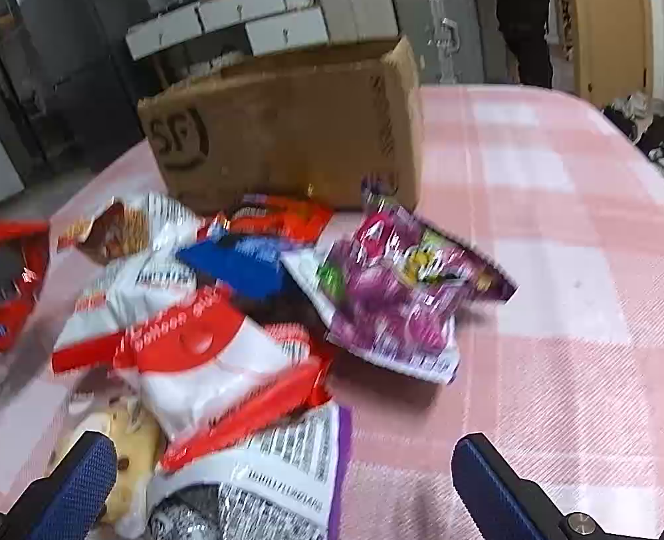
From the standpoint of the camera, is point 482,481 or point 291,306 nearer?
point 482,481

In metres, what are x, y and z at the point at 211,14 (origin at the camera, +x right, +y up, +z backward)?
(-0.612, 1.461, -1.897)

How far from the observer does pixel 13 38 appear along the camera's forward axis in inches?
79.93

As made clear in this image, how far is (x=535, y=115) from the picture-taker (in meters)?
0.484

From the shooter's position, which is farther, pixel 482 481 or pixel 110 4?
pixel 110 4

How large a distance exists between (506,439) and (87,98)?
9.826 ft

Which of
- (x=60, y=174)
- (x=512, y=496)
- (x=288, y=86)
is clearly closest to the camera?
(x=512, y=496)

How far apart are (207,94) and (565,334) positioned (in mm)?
312

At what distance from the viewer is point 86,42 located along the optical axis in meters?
1.971

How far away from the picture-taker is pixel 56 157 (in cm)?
271.9

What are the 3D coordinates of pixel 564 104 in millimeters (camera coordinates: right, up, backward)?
(362, 264, -520)

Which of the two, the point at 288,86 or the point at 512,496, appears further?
the point at 288,86

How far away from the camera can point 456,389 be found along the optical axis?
18.9cm

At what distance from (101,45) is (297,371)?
274.1 centimetres

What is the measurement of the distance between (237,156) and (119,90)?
2487 millimetres

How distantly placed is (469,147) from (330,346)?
0.300m

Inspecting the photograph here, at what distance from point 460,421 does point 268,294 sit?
0.114 meters

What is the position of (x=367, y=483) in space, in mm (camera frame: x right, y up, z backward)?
(17, -90, -158)

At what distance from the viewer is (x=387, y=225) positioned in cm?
22.6

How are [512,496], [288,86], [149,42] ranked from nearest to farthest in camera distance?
[512,496] < [288,86] < [149,42]

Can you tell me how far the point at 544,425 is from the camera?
16.3 cm

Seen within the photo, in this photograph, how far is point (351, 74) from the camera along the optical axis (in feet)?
0.889

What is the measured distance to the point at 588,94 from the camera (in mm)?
2213
